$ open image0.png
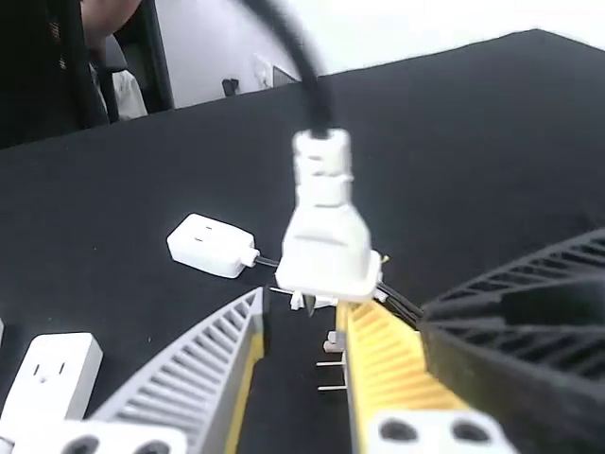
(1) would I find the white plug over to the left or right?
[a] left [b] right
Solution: a
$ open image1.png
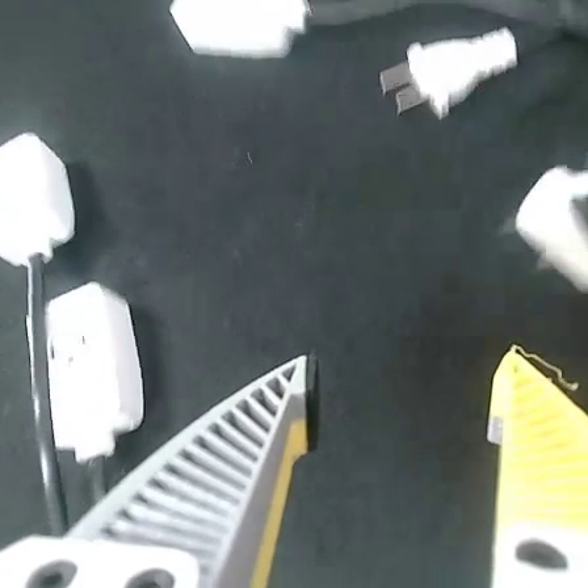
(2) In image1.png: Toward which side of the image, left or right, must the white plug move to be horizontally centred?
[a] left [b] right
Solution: b
